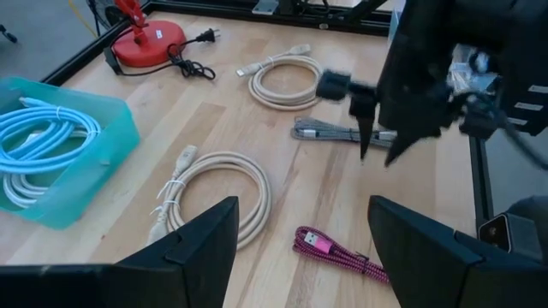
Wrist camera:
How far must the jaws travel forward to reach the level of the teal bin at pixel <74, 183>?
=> 8.3 in forward.
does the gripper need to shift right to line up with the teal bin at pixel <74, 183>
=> No.
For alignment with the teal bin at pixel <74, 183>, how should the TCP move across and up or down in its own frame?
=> 10.3 in left; 3.6 in down.
